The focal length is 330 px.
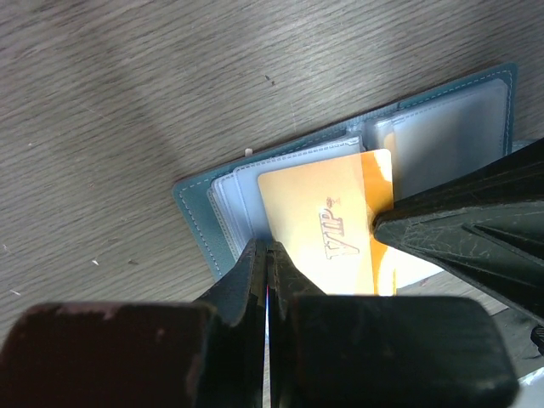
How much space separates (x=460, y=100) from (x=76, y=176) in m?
0.159

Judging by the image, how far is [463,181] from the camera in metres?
0.127

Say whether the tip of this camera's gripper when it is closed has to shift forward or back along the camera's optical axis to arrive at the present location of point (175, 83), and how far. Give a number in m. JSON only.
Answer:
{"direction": "back", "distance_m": 0.032}

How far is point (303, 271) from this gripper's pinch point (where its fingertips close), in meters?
0.024

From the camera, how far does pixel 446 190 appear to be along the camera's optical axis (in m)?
0.130

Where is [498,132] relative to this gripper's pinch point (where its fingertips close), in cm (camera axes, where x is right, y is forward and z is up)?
(10.9, 0.6, 5.3)

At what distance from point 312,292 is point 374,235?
73mm

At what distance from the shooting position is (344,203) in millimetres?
143

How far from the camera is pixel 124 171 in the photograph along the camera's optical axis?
0.416 ft

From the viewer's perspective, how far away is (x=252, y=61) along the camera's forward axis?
0.120 meters

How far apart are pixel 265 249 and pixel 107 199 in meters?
0.065

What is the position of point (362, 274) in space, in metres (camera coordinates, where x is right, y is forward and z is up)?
(0.043, 0.161, -0.033)

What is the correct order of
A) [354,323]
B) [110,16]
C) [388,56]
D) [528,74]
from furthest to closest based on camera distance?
1. [528,74]
2. [388,56]
3. [110,16]
4. [354,323]

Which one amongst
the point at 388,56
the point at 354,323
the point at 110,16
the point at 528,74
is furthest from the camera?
the point at 528,74

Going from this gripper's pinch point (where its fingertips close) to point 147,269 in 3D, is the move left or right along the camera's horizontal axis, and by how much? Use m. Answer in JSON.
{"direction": "left", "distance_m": 0.053}

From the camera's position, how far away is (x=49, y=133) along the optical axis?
114 mm

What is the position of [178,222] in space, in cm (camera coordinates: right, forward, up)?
(-4.0, 14.3, -0.7)

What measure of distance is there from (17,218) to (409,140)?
0.161 meters

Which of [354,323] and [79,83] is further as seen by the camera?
[79,83]

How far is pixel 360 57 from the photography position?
0.129m

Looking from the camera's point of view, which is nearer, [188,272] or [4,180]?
[4,180]

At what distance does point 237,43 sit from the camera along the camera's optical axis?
4.57 inches

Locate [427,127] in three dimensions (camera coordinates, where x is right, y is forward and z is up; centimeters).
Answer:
(6.8, 14.4, 3.4)

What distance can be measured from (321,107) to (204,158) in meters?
0.051

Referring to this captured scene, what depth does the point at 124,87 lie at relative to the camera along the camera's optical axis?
11.3 centimetres

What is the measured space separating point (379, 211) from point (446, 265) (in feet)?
0.114

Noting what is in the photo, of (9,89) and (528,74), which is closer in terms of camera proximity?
(9,89)
